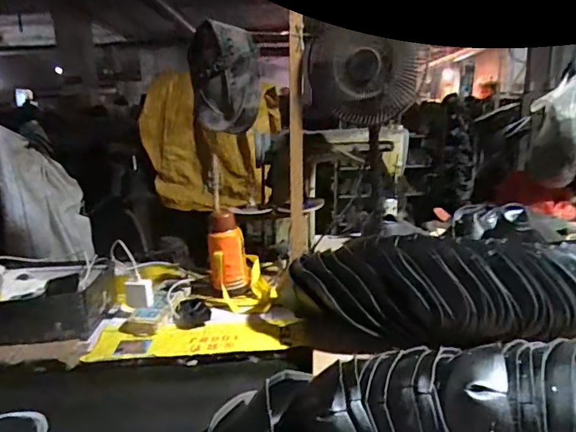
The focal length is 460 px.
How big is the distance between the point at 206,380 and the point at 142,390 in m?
0.121

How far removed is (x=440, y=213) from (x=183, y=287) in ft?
3.478

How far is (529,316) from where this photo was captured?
0.777m

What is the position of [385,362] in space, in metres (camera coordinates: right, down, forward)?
(0.114, 0.171, 0.537)

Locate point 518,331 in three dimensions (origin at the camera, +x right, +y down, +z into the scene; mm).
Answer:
(391, 196, 782)

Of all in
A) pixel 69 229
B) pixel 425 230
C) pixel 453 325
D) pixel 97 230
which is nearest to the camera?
pixel 453 325

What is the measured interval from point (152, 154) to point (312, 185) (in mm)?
1463

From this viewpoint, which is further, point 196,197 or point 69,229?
point 196,197

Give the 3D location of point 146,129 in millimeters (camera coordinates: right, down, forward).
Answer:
(-781, -477, 2549)

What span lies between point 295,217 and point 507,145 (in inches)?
51.91

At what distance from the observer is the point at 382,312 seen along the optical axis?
0.824 meters

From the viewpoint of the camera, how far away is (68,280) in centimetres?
118.2

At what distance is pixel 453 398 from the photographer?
455 millimetres

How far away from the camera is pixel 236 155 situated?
7.665 ft

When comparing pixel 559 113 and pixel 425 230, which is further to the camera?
pixel 425 230

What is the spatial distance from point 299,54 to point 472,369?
83.6cm

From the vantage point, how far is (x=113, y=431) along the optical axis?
85.0 cm

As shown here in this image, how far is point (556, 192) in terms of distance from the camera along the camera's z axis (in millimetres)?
1618

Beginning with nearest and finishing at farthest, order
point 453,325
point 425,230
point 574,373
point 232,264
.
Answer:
point 574,373 < point 453,325 < point 232,264 < point 425,230

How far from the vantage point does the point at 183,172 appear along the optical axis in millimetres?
2701

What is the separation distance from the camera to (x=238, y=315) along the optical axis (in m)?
1.020

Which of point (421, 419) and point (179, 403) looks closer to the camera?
point (421, 419)

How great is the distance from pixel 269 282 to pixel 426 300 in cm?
46.3
